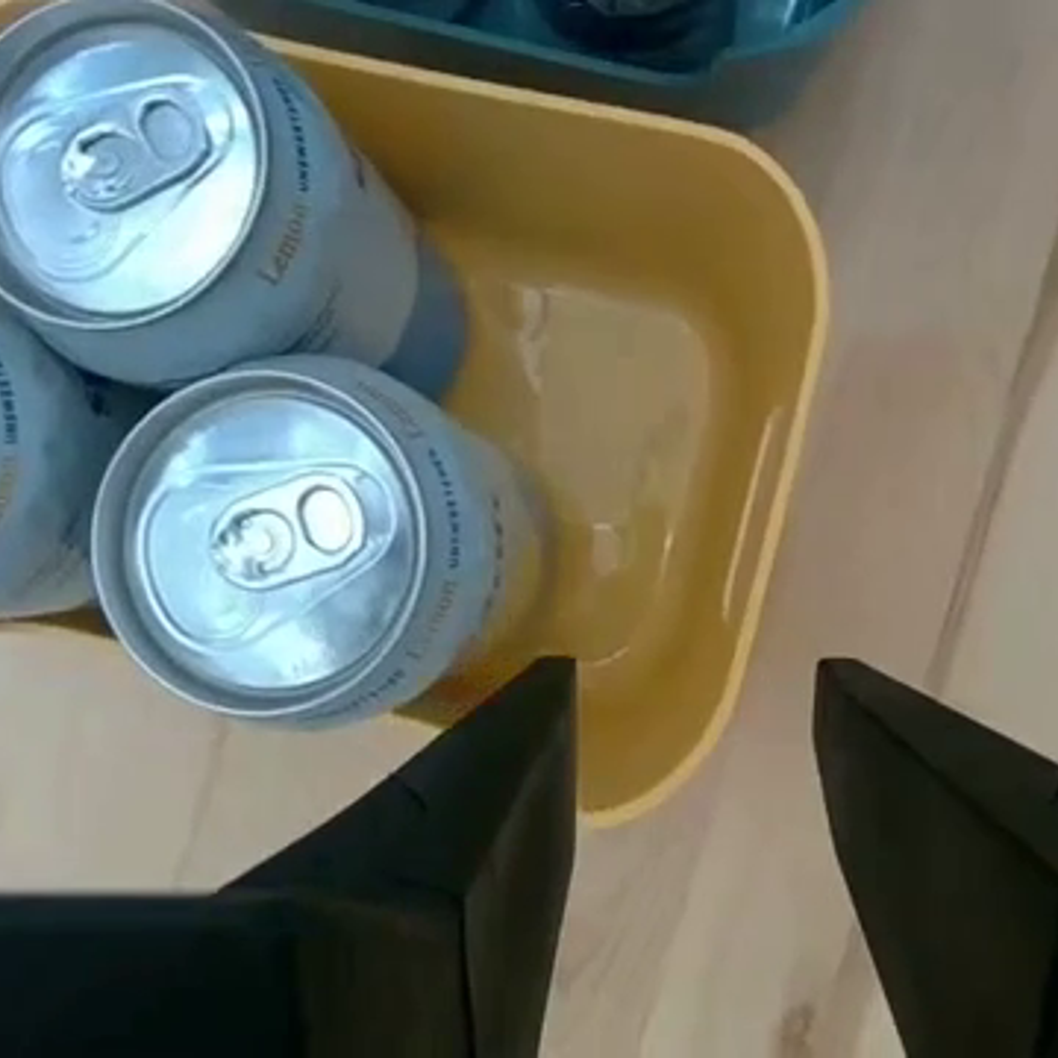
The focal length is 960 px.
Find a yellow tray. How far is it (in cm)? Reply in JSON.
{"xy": [621, 221], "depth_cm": 23.6}
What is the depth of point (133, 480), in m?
0.155
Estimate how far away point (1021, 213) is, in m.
0.264
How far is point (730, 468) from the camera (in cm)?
26.2
